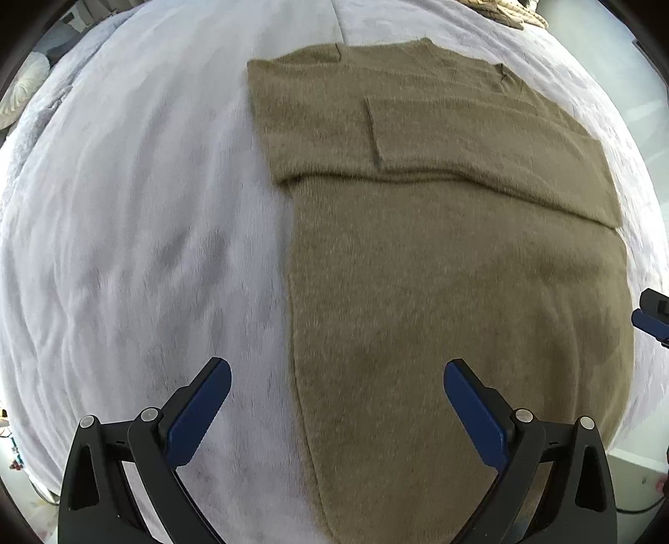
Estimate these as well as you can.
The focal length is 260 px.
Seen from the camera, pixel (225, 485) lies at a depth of 6.7 inches.
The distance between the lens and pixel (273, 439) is 7.1 inches.
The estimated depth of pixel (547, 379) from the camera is 7.3 inches.
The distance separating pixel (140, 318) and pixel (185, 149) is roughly 6.9 inches.
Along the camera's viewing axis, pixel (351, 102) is 8.9 inches out.
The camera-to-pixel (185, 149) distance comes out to 8.2 inches.
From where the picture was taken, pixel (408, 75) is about 9.2 inches away.
